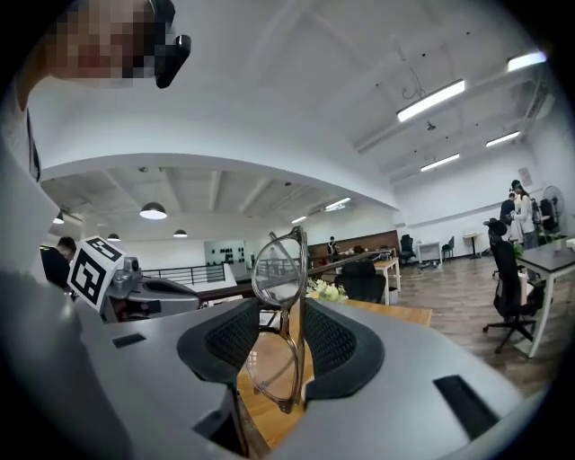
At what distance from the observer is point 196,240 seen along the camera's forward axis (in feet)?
17.63

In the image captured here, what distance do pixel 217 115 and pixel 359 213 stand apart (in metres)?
5.64

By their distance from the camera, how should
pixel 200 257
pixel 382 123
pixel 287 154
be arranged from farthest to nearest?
pixel 200 257 → pixel 382 123 → pixel 287 154

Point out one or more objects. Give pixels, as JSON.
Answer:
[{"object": "clear-framed glasses", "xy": [280, 317]}]

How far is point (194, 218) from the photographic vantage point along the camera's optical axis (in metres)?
5.34

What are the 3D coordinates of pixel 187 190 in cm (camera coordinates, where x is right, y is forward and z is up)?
(-326.2, 378.2, 132.0)

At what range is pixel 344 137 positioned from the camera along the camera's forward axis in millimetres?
2521

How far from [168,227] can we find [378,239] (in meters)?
8.59

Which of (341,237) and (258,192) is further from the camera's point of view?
(341,237)

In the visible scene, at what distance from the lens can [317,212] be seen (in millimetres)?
5896

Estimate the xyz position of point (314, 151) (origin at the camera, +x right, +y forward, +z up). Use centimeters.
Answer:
(41.8, 182.5, 116.9)

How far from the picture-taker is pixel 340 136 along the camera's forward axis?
242.6 centimetres

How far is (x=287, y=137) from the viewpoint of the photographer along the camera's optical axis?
1587mm

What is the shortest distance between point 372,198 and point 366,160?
3.745ft

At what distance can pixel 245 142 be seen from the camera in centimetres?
124.1

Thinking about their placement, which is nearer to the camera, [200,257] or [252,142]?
[252,142]

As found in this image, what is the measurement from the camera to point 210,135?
105.3 centimetres

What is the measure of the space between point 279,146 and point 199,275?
6202mm
